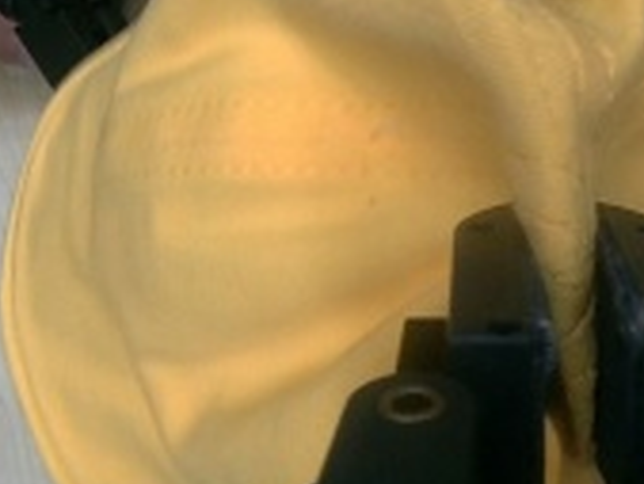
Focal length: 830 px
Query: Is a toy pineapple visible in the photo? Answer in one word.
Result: No
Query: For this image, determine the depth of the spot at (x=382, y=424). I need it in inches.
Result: Around 2.7 in
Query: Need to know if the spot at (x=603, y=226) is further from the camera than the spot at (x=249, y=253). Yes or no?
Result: No
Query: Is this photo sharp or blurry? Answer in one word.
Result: Blurry
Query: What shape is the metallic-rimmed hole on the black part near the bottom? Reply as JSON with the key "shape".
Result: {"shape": "round"}
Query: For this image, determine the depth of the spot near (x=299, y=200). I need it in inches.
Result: Around 5.3 in
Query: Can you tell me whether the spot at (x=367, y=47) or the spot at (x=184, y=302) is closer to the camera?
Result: The spot at (x=367, y=47)
